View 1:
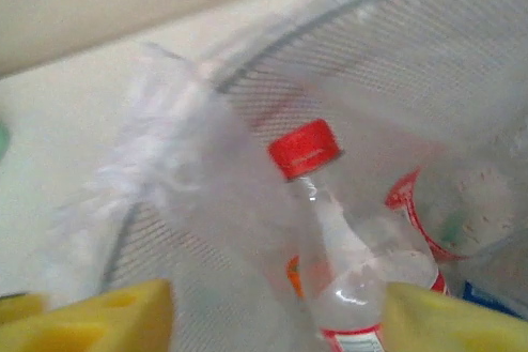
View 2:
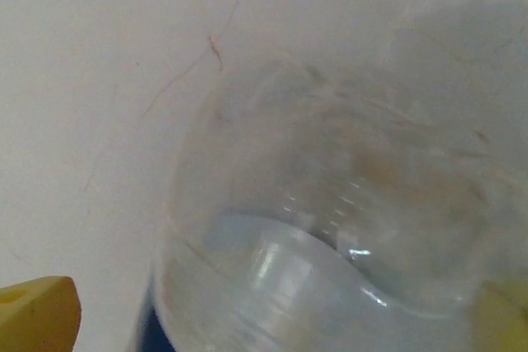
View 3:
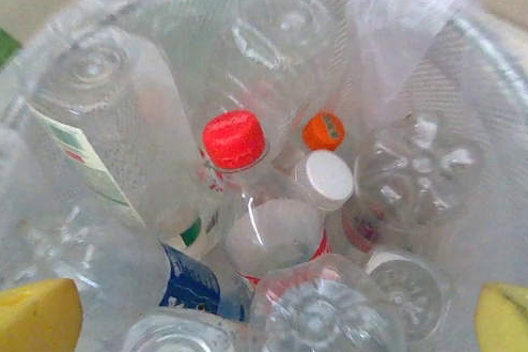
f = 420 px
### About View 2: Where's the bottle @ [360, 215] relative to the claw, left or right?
right

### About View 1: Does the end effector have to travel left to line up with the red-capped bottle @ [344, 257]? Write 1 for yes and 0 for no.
0

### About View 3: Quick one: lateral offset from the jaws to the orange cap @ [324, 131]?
right: 2.7 centimeters

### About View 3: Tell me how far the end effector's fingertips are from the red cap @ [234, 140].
roughly 11.8 centimeters

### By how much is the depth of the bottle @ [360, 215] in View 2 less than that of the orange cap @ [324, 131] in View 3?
13.4 centimeters

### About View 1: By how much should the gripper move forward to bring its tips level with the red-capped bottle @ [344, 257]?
roughly 7.6 centimeters

